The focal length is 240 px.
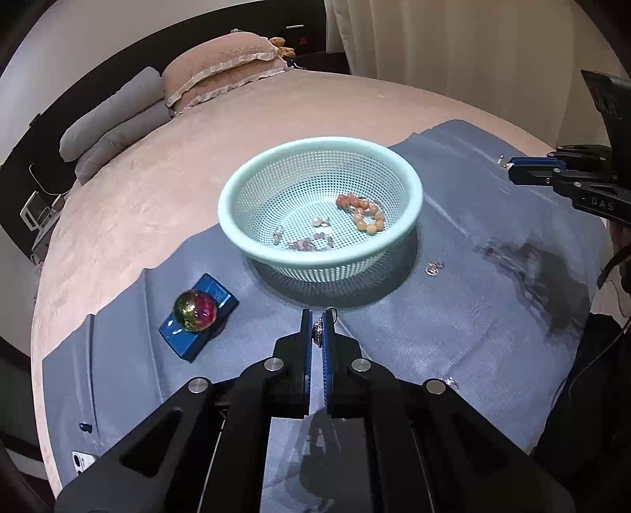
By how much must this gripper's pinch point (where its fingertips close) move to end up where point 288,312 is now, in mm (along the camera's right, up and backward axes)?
(-26, -20, -108)

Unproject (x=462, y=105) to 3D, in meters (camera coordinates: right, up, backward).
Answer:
(0.462, 0.476, -0.545)

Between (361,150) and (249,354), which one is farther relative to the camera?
(361,150)

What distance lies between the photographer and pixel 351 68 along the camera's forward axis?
1.293 m

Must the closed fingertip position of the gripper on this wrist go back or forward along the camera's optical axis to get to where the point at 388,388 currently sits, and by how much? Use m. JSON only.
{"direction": "back", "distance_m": 0.070}

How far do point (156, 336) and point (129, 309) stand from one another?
8.3cm

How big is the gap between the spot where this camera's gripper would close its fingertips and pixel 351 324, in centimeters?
10.3

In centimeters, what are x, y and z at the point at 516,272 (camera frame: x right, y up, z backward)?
(24.4, -1.8, -22.0)

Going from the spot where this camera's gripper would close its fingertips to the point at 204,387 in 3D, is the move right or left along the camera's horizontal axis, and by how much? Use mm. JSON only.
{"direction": "left", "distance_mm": 33}

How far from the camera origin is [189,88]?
895 mm

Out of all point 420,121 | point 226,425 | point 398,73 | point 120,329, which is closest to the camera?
point 226,425

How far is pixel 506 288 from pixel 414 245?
4.96 inches

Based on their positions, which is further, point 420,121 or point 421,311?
point 420,121

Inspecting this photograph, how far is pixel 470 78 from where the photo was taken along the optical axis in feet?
2.471

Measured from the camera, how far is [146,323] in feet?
0.792

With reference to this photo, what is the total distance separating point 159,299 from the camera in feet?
0.857

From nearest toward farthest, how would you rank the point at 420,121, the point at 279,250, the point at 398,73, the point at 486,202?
the point at 279,250
the point at 486,202
the point at 420,121
the point at 398,73

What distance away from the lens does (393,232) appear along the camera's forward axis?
0.181m

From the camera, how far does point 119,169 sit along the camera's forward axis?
25.29 inches

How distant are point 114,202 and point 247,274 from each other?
537 millimetres

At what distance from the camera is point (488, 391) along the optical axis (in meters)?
0.157

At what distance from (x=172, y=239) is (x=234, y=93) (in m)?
0.963

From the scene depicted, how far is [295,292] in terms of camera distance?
9.88 inches

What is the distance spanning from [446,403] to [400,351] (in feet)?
0.523

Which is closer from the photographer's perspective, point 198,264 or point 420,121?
point 198,264

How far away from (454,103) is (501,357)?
2.424 feet

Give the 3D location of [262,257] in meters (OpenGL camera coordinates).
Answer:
(-0.040, 0.000, -0.184)
